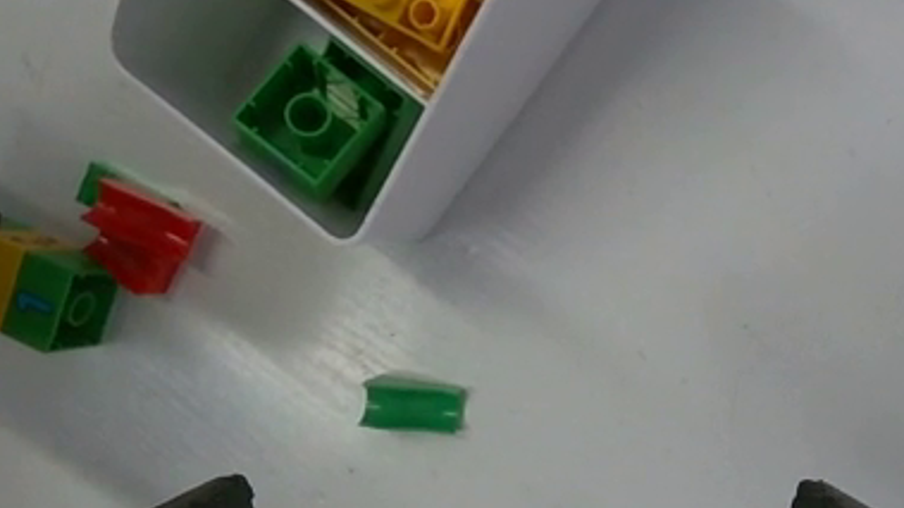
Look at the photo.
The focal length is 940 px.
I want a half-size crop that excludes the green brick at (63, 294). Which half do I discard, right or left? left
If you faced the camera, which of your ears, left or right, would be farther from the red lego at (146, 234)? left
